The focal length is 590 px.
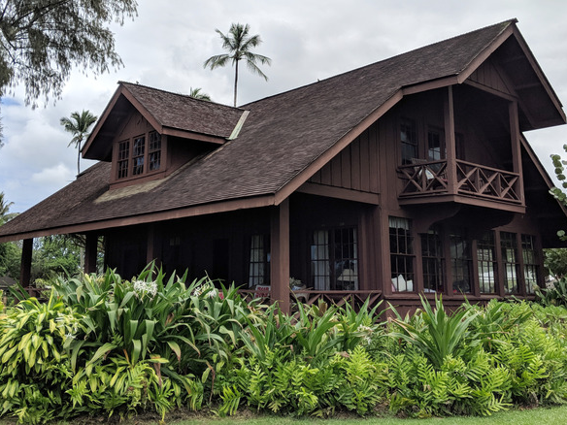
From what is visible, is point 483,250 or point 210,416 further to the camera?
point 483,250

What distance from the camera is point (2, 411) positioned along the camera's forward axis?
19.8 feet

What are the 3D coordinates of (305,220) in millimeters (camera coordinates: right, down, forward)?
(541, 205, 14714)

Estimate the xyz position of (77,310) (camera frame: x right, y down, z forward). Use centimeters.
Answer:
(-224, 106, 644)

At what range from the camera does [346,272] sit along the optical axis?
13.7 metres

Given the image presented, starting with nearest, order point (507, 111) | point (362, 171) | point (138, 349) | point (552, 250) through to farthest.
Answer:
1. point (138, 349)
2. point (362, 171)
3. point (507, 111)
4. point (552, 250)

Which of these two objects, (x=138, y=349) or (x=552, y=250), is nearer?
(x=138, y=349)

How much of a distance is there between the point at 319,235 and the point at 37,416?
9230mm

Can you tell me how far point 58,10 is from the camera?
18.5 meters

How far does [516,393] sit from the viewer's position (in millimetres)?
6939

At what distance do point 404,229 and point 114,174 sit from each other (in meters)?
9.28

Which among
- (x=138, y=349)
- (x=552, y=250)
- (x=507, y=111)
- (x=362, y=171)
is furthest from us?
(x=552, y=250)

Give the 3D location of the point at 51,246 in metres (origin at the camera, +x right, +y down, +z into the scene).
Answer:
(-20.91, 3.11, 53.52)

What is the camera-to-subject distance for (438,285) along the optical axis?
1482cm

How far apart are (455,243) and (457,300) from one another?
1.68m

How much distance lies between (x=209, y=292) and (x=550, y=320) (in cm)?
579

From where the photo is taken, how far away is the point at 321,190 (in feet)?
39.8

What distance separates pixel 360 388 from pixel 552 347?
2606mm

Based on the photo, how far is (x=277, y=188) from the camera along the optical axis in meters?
10.1

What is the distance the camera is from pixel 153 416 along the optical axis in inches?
244

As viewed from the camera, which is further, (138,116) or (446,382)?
(138,116)

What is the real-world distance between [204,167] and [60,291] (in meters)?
8.36

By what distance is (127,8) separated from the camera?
18.8 meters
